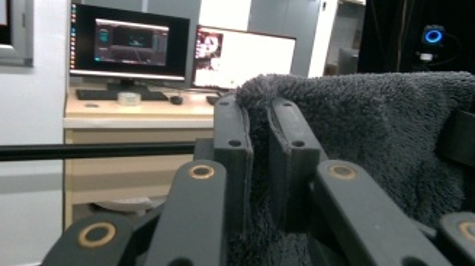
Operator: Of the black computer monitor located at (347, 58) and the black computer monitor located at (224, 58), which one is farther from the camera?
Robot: The black computer monitor located at (347, 58) is the farther one.
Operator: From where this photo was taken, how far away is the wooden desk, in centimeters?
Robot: Looks like 135.6 cm.
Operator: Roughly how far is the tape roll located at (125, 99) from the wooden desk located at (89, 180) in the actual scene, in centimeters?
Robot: 38.4 cm
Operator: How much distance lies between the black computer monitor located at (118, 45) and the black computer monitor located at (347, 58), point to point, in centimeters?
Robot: Around 171.1 cm, point to point.
